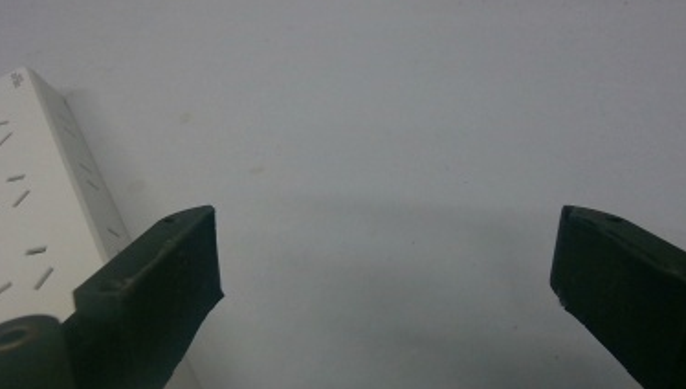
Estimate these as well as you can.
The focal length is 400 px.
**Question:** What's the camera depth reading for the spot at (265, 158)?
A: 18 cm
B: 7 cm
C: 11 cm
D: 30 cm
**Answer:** A

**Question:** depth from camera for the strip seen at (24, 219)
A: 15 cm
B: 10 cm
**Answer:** A

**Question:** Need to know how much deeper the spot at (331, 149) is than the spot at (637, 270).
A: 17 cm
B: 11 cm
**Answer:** B

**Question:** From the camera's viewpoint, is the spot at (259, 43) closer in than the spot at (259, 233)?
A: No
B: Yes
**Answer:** A

